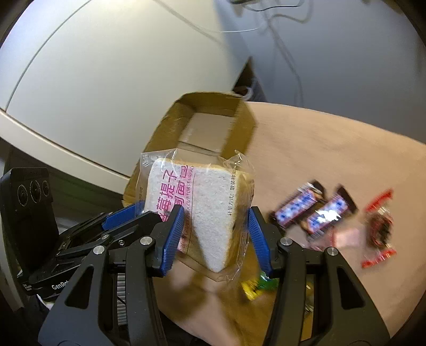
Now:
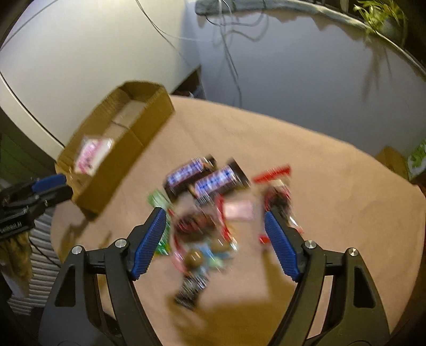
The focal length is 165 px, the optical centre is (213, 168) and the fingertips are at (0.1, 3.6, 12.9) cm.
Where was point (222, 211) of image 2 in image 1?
[333, 242]
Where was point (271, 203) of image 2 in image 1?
[377, 231]
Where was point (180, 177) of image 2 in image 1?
[291, 213]
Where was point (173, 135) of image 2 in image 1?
[264, 154]
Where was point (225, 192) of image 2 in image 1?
[337, 224]
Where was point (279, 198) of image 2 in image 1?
[384, 226]
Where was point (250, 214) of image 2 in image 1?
[357, 241]
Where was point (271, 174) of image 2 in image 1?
[377, 201]
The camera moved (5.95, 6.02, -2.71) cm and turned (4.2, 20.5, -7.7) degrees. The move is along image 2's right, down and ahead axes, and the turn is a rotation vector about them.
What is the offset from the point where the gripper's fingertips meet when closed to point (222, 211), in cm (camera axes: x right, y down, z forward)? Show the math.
In image 1: (333, 242)
Lens distortion: too large to triangulate
Depth by eye: about 19.2 cm
Right of the camera: about 1.0 cm
Down from the camera: about 5.2 cm
Offset = (right, down, depth) - fingertips = (1.0, 5.2, 19.2) - (0.1, 3.6, 12.9) = (0.9, 1.6, 6.3) cm
Between the fingers? no
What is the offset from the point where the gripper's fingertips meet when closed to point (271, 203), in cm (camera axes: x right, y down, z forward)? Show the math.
In image 1: (377, 231)
Lens distortion: too large to triangulate
Depth by eye: about 17.3 cm
Right of the camera: about 6.4 cm
Down from the camera: about 4.0 cm
Offset = (right, down, depth) - fingertips = (6.4, 4.0, 17.3) - (0.1, 3.6, 12.9) = (6.3, 0.4, 4.4) cm
Between the fingers? no
